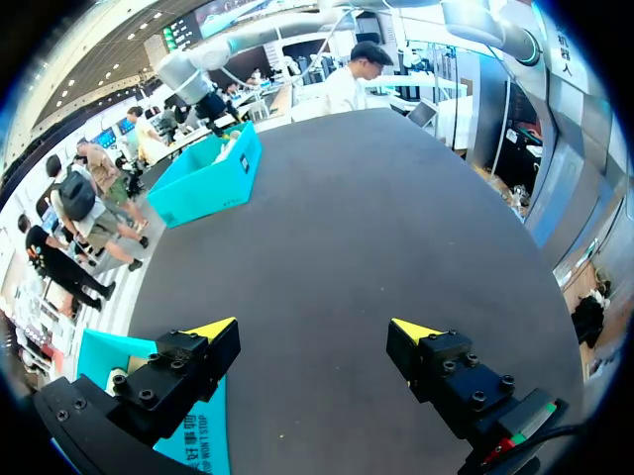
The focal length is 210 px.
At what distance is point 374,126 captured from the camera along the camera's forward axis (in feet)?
2.380

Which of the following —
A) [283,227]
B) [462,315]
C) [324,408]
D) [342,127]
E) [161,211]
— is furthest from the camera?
[342,127]

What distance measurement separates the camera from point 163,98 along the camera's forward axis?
3868 mm

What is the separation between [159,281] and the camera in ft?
1.369

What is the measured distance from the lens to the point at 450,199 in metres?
0.392

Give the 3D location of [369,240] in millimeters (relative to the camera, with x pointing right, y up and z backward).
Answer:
(99, 3, -368)

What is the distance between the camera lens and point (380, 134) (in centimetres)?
66.2

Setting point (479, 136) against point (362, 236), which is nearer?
point (362, 236)

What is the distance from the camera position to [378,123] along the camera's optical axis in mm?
746

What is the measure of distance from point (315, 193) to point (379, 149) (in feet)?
0.903

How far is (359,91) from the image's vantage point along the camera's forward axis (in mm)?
1004

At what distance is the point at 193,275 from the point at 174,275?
0.070 metres

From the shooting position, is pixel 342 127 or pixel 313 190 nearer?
pixel 313 190

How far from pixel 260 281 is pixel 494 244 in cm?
45.5

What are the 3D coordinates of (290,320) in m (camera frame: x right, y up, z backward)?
(-0.037, -0.118, -0.303)

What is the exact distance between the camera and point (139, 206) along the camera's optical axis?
9.781ft

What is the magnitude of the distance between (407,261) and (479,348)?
0.625 feet

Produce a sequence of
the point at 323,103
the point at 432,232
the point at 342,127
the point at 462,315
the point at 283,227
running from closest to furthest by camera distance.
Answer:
1. the point at 462,315
2. the point at 432,232
3. the point at 283,227
4. the point at 342,127
5. the point at 323,103

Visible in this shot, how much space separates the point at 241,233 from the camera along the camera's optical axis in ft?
1.508

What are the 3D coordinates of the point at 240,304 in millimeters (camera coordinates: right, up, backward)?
(-130, -107, -338)

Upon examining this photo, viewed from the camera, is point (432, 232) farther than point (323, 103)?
No

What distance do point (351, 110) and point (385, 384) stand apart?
122.5 cm

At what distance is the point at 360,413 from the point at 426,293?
197mm
